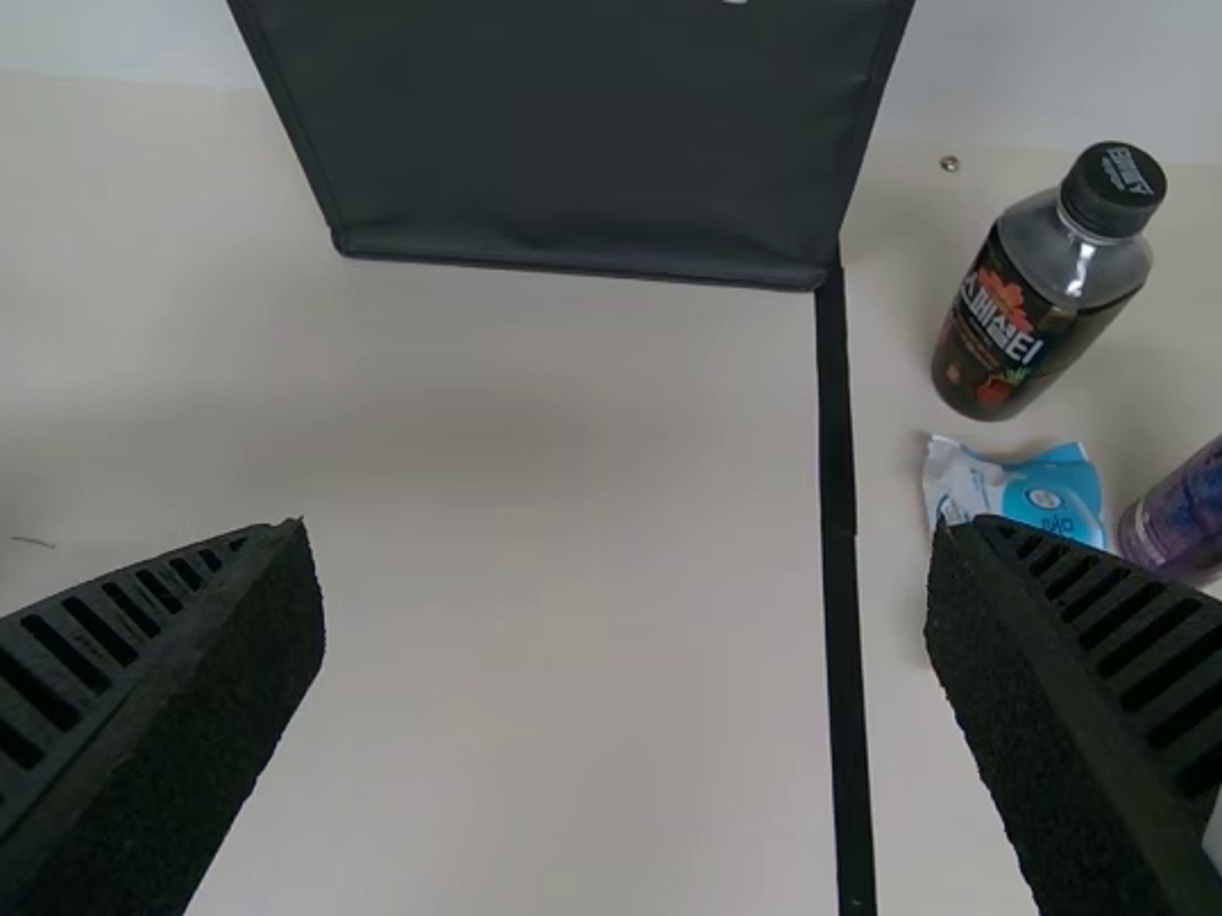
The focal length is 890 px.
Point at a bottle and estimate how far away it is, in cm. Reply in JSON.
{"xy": [1062, 261], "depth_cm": 40.1}
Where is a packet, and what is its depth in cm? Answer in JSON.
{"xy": [1046, 493], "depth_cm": 42.7}
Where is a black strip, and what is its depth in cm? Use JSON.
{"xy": [835, 409], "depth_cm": 50.5}
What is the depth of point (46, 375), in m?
0.473
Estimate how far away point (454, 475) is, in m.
0.467
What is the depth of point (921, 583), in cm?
46.5
